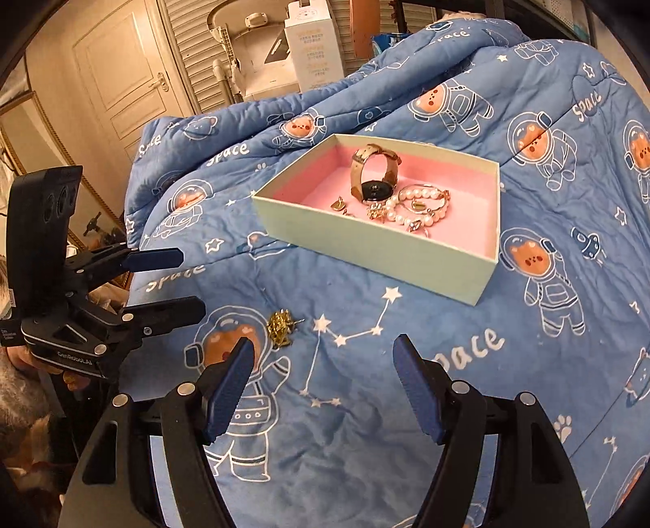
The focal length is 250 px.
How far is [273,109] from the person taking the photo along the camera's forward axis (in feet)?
1.04

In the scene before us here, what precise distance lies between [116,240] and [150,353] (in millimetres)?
1835

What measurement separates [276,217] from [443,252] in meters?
0.14

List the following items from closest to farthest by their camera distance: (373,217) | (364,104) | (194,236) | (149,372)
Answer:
(149,372) < (373,217) < (194,236) < (364,104)

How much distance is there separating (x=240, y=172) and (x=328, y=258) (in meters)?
0.21

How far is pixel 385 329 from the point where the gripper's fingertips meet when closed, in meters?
0.05

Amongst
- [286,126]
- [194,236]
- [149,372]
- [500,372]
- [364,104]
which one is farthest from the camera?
[286,126]

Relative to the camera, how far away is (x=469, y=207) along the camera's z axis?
219mm

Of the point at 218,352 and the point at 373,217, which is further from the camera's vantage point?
the point at 373,217

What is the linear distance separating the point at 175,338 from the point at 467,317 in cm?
22.4

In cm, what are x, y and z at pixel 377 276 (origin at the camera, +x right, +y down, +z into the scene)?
(4.0, 0.2, 18.7)

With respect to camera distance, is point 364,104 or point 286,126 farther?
point 286,126

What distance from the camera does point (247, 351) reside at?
0.350ft

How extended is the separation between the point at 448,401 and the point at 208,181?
0.36 meters

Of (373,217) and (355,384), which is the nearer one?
(355,384)

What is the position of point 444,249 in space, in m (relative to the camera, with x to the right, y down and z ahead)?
(0.071, -0.014, 0.135)

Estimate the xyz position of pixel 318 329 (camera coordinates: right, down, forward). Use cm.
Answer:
(-0.4, 3.8, 16.8)

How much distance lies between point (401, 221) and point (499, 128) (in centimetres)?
19.7

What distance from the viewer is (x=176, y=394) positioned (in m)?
0.07

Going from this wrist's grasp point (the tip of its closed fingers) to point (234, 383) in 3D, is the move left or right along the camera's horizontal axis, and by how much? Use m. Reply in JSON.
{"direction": "left", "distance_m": 0.037}

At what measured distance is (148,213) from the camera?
0.35 metres

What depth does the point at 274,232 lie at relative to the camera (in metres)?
0.23

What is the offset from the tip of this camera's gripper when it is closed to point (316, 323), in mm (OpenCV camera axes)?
(-7, -2, 42)

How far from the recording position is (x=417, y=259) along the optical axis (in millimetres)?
154

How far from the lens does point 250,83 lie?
94.8 centimetres

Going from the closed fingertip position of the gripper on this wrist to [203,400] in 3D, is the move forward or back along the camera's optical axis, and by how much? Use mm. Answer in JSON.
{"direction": "back", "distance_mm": 61}

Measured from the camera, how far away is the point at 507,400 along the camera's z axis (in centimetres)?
6.5
